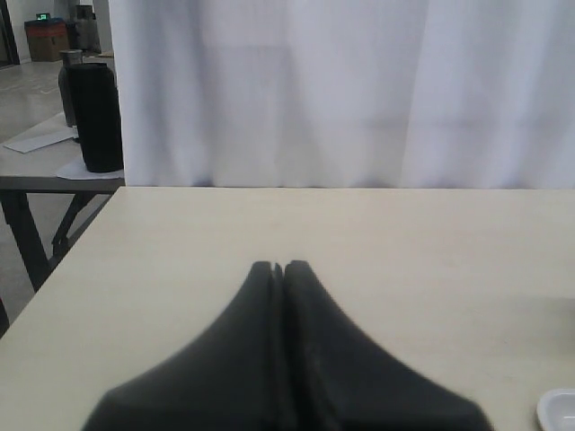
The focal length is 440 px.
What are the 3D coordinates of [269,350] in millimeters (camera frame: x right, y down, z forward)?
(-3, 26, 73)

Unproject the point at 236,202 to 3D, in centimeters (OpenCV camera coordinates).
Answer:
(-7.3, 1.1, 66.3)

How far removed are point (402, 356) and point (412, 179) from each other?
0.37 metres

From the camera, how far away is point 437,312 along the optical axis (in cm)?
44.1

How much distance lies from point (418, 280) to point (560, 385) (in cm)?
16.0

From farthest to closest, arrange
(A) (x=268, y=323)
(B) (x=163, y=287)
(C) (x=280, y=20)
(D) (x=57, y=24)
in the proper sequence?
(D) (x=57, y=24), (C) (x=280, y=20), (B) (x=163, y=287), (A) (x=268, y=323)

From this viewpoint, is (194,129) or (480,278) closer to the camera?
(480,278)

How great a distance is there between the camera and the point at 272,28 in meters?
0.60

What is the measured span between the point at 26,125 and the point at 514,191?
3030mm

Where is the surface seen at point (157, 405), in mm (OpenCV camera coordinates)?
(-15, 24, 52)

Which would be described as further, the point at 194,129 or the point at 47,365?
the point at 194,129

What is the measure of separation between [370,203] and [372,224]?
2.64 inches

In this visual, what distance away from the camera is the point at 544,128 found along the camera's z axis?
2.197ft

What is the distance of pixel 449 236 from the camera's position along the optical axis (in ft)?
1.89

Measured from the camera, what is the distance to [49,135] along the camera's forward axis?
952mm

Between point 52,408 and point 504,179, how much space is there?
669 millimetres

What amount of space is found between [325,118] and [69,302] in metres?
0.41

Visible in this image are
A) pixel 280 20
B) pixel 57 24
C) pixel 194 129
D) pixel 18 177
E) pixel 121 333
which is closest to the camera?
pixel 121 333

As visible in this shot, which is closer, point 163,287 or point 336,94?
point 163,287

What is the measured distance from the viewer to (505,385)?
361 mm

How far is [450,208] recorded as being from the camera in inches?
25.52

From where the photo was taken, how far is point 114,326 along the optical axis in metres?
0.42

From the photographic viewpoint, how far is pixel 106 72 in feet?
2.40
